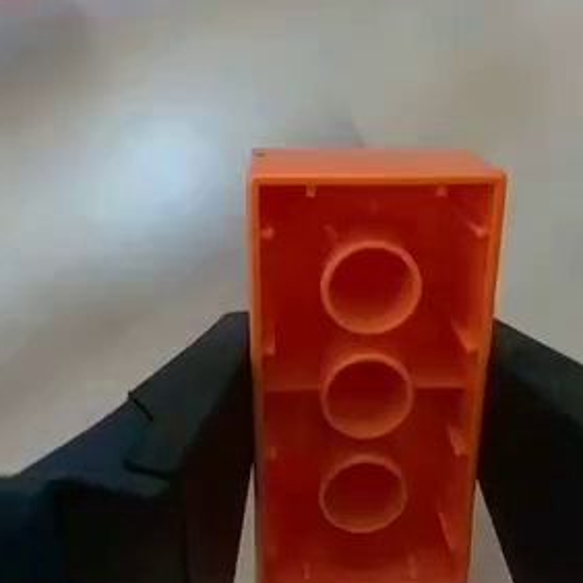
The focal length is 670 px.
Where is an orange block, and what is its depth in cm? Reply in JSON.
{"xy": [375, 222], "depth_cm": 8.8}
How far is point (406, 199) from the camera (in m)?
0.09
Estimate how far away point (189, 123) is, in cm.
21.3
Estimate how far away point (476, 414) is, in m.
0.09
